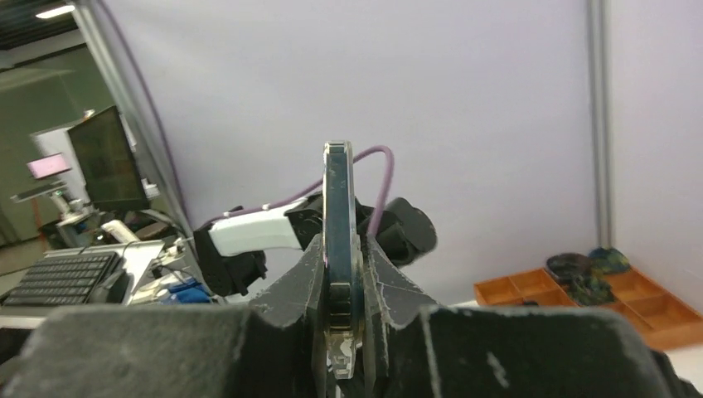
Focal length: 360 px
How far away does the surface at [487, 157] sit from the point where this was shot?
85.1 centimetres
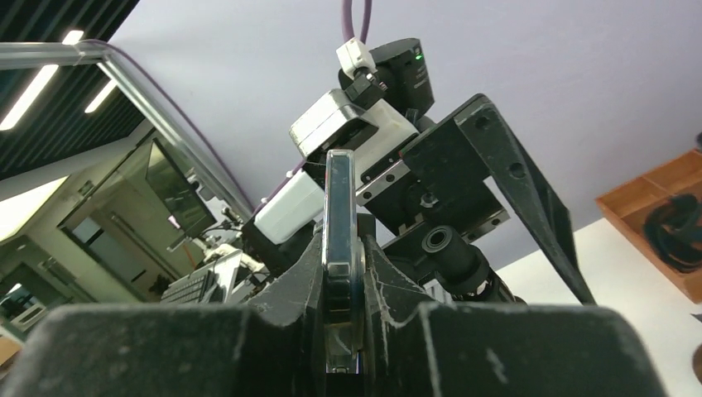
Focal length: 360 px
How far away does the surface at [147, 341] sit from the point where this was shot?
3.2 centimetres
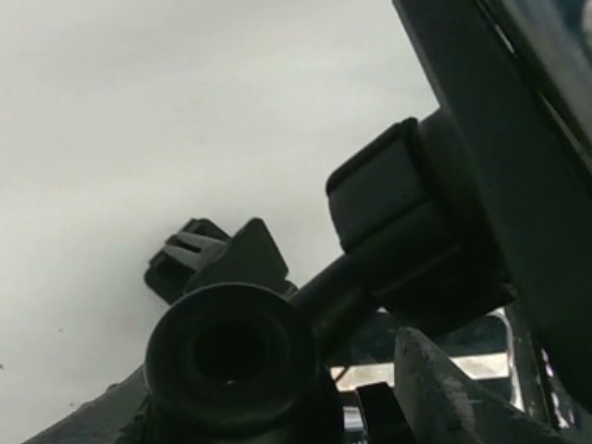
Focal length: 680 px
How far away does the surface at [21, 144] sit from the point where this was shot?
58.0 centimetres
